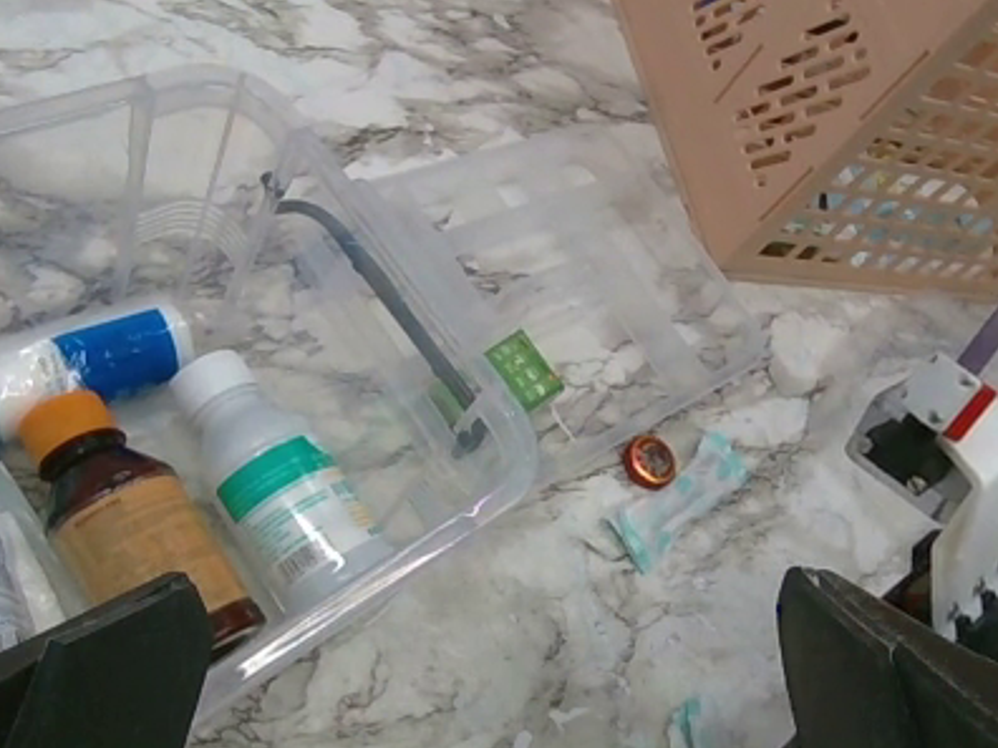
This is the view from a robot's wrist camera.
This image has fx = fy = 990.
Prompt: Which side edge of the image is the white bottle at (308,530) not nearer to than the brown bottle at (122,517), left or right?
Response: Left

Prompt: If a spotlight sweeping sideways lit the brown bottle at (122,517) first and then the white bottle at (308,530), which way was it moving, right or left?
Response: Right

